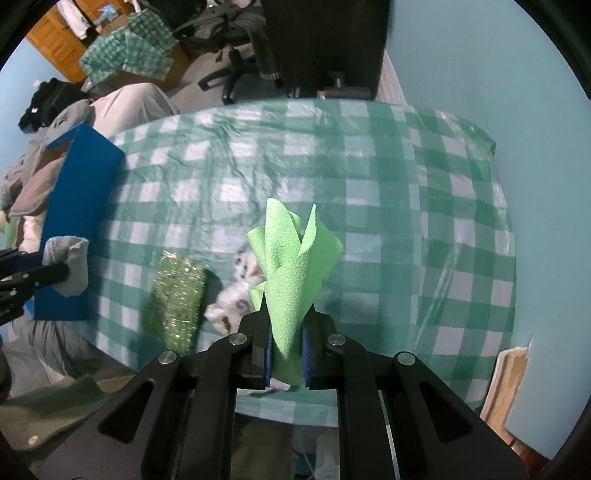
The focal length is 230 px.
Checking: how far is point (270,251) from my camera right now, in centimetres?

Around 10.5 cm.

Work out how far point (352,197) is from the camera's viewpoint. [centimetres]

It's roughly 22.8 cm from the lens.

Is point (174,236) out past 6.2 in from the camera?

Yes.

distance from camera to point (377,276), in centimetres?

About 20.6 cm from the camera.

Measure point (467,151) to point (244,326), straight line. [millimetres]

~320 mm

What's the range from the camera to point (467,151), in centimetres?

It's roughly 21.0 cm from the lens.

